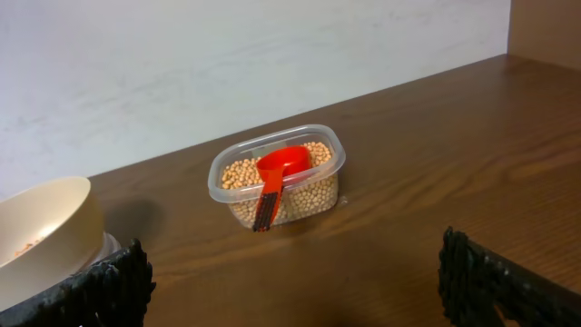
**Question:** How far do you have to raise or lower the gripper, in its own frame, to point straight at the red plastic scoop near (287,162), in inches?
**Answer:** 3.0 inches down

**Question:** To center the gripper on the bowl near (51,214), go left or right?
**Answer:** left

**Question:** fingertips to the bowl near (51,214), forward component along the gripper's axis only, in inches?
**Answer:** 9.4 inches

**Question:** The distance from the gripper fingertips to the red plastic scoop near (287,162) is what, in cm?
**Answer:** 26.1 centimetres

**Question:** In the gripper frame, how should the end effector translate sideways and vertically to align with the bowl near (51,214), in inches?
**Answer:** 12.0 inches left; 5.7 inches down

